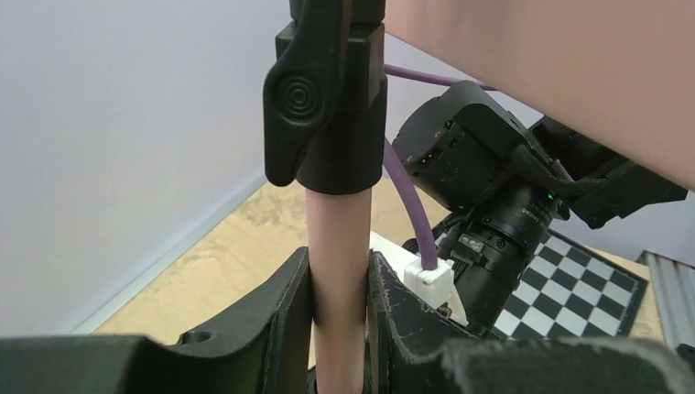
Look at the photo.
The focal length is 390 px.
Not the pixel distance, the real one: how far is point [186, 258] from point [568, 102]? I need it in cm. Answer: Best guess: 61.4 centimeters.
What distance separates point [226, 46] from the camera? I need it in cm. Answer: Depth: 61.4 centimeters.
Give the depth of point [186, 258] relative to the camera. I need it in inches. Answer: It's roughly 24.2 inches from the lens.
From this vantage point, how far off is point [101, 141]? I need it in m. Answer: Somewhere near 0.479 meters.
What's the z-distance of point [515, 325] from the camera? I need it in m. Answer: Estimated at 0.533 meters.
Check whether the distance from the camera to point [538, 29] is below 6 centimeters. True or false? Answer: false
